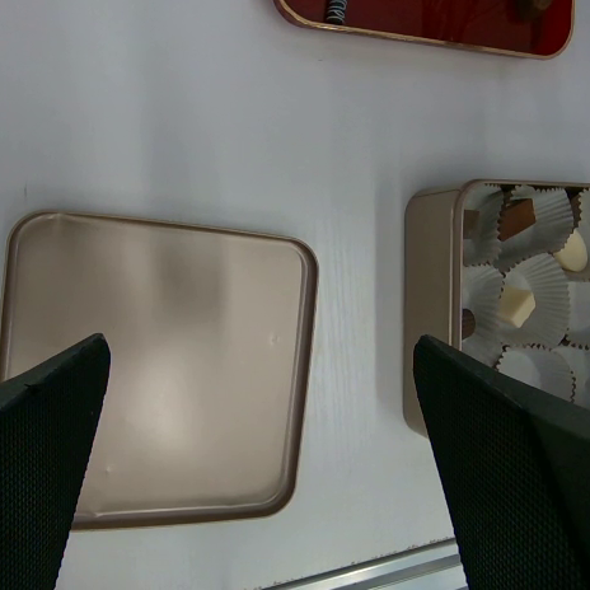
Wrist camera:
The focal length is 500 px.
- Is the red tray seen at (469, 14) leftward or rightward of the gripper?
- Right
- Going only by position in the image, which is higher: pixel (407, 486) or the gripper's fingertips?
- The gripper's fingertips
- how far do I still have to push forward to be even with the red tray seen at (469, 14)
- 30.1 centimeters
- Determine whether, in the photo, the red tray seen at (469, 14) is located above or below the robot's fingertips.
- Above
